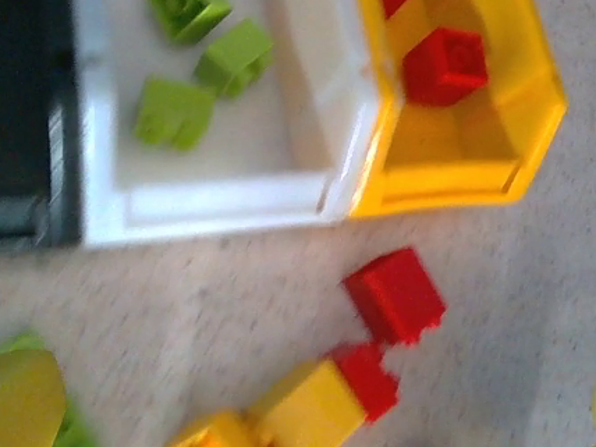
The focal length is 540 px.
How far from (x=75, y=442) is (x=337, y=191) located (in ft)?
0.492

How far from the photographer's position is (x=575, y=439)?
33.2 cm

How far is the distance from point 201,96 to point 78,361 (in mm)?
127

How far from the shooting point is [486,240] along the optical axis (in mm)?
340

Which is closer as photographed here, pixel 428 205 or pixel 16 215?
pixel 16 215

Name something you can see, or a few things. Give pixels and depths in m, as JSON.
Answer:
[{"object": "white bin", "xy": [222, 204], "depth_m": 0.239}, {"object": "yellow-orange bin", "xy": [458, 176], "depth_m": 0.289}]

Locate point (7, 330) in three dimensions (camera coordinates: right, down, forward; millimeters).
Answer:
(-120, 44, 231)

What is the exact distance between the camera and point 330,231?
29.9cm

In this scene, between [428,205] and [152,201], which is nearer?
[152,201]

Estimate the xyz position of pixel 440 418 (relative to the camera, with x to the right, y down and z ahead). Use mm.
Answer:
(78, 105, 299)

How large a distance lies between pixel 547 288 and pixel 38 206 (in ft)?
0.991

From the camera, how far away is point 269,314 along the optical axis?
27.5 cm

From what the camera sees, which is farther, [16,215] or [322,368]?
[322,368]

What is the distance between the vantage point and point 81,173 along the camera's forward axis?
20.2cm

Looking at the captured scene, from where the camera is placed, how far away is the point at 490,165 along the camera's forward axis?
0.296m

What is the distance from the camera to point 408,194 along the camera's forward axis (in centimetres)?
27.9

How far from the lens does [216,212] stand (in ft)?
0.787

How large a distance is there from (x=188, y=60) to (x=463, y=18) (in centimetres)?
17.6
